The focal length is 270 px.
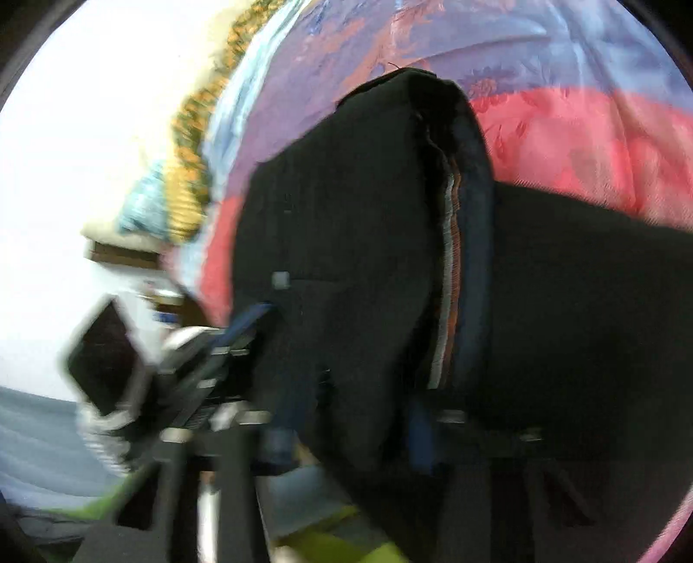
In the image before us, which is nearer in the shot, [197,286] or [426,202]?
[426,202]

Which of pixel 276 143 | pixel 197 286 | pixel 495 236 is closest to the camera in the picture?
pixel 495 236

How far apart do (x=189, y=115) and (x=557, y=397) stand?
996 millimetres

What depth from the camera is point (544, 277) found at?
0.08 metres

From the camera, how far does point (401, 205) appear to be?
0.10 m

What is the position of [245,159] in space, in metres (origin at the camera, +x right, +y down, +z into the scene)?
(-0.187, -0.245, 0.402)

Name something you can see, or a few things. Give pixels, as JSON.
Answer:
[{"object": "pants", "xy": [346, 242]}]

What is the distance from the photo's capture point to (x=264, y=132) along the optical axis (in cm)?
35.5

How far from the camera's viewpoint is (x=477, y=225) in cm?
9.2

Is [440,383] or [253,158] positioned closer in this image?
[440,383]

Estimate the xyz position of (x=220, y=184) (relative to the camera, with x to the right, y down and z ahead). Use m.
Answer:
(-0.290, -0.250, 0.505)

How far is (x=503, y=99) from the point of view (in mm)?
100

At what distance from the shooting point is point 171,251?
0.83m

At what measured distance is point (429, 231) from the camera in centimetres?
9.2

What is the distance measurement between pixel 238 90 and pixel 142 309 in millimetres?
1191

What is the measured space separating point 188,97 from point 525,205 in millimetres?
1026

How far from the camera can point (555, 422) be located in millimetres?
69

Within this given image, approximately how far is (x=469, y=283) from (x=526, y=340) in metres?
0.03
